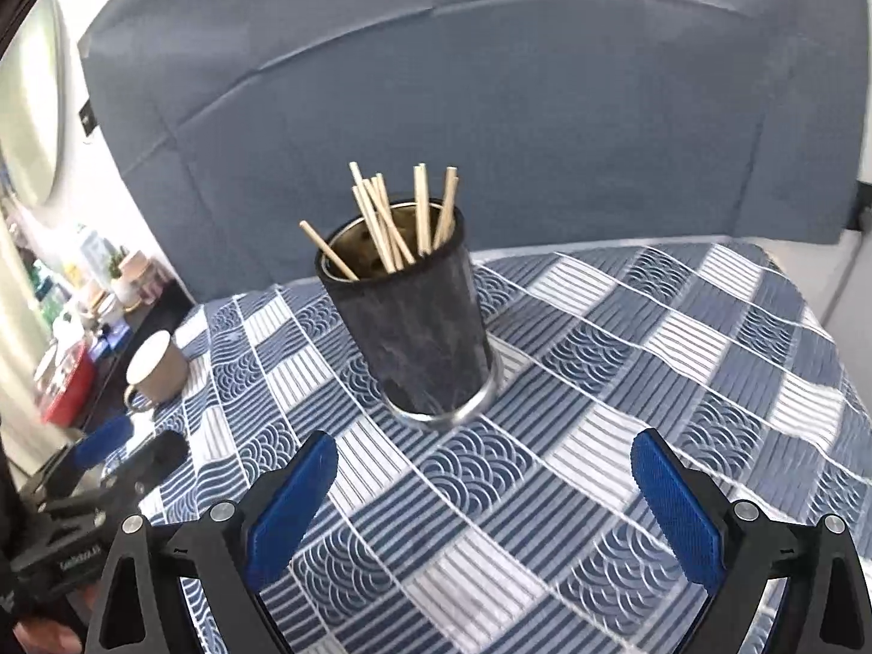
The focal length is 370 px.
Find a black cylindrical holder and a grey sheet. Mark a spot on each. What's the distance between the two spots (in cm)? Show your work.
Black cylindrical holder: at (415, 322), depth ≈ 23.5 cm
Grey sheet: at (642, 84), depth ≈ 29.5 cm
Gap across the image ≈ 32.9 cm
Depth gap = 29.5 − 23.5 = 6.0 cm
Straight-line distance = √(gap across the image² + depth gap²) = √(32.9² + 6.0²) = 33.4 cm
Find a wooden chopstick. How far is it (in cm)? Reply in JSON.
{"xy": [308, 230], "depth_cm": 23.8}
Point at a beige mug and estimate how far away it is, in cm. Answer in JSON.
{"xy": [165, 374], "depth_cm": 37.3}
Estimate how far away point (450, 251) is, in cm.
22.5
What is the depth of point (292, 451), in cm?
31.9
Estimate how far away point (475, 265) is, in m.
0.47
